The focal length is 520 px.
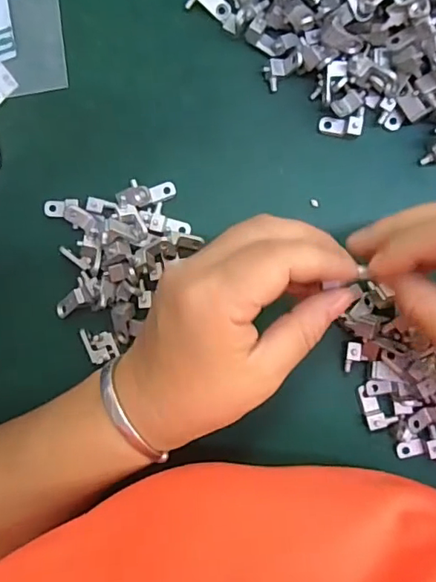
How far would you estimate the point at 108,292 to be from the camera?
0.29 meters

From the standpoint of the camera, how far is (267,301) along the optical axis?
209 mm

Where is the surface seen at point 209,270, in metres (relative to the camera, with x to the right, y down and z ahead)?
(-0.004, -0.009, 0.207)

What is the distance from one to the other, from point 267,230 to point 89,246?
11.8cm

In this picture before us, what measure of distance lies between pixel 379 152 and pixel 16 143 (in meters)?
0.22

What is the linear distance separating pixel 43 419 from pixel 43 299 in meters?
0.09

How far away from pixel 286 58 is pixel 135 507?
9.68 inches

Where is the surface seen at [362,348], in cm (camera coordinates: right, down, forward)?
(8.0, 3.2, 29.2)

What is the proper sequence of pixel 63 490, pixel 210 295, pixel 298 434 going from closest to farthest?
1. pixel 210 295
2. pixel 63 490
3. pixel 298 434

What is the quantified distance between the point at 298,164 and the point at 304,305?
0.11 meters

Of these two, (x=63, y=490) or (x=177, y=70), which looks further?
(x=177, y=70)

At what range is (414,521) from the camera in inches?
9.25

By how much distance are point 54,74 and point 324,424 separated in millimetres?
262

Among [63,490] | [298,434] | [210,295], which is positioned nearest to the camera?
[210,295]

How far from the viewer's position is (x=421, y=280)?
0.23 m

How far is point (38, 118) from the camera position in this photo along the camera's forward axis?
31.1 centimetres

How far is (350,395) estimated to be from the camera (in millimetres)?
302

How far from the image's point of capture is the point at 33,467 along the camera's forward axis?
23.7 cm

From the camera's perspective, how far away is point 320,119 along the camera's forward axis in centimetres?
30.0

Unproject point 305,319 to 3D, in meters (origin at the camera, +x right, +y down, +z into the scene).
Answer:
(0.039, 0.013, 0.231)

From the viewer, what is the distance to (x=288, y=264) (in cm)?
20.9

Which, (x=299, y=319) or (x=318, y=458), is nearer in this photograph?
(x=299, y=319)

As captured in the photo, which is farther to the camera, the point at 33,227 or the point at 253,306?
the point at 33,227
